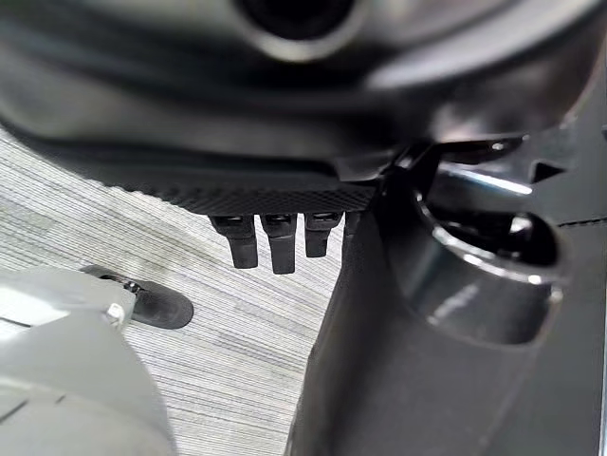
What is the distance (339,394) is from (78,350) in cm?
15.3

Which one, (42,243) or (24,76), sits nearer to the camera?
(24,76)

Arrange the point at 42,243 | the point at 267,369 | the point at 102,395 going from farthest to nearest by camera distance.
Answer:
the point at 267,369, the point at 42,243, the point at 102,395

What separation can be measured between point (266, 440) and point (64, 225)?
24.71 inches

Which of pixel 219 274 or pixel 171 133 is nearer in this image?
pixel 171 133

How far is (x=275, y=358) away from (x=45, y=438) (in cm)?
62.8

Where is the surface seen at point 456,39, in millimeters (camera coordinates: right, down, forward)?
(19, -28, 40)

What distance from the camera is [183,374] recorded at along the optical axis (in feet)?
1.924

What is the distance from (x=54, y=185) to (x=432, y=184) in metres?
0.608

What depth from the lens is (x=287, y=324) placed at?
0.675 meters

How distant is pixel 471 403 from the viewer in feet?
0.197

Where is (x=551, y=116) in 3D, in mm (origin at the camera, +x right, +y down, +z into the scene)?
(40, -21, 49)

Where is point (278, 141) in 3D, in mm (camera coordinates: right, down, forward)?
(-7, -19, 54)

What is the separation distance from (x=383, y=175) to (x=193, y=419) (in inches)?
28.47

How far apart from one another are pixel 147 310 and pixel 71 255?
0.496ft

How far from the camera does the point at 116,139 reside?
5.3cm

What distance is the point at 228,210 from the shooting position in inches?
3.69

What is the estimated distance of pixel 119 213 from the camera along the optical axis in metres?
0.500

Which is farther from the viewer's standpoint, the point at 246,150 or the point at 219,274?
the point at 219,274

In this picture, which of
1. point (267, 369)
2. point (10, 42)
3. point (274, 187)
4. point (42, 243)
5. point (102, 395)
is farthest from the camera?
point (267, 369)

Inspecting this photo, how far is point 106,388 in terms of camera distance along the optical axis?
0.126 m

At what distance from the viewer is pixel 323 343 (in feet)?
0.267

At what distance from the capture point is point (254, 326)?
637 millimetres
